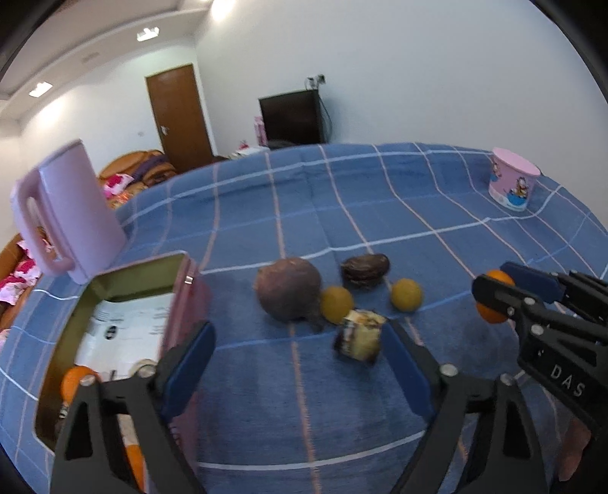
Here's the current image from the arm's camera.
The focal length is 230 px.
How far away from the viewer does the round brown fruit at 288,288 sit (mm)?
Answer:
around 154 mm
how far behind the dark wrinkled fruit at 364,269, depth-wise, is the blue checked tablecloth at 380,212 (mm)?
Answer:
around 106 mm
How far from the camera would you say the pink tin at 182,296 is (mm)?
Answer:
around 155 mm
